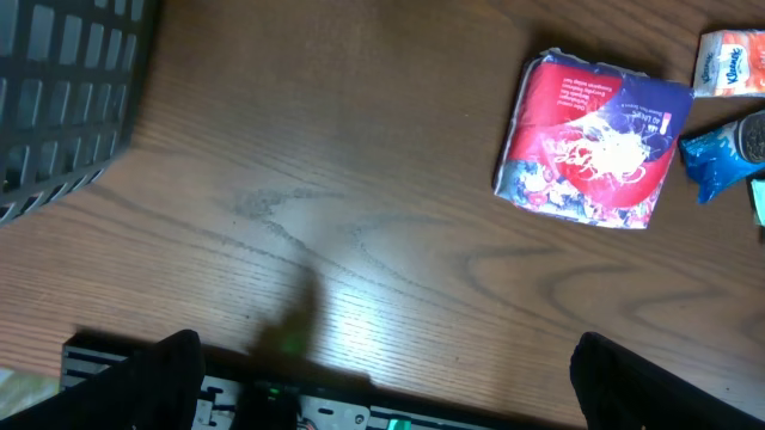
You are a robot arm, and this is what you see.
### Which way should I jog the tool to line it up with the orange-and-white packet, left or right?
right

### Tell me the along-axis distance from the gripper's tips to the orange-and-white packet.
~271 millimetres

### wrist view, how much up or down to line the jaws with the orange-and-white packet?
up 36 millimetres

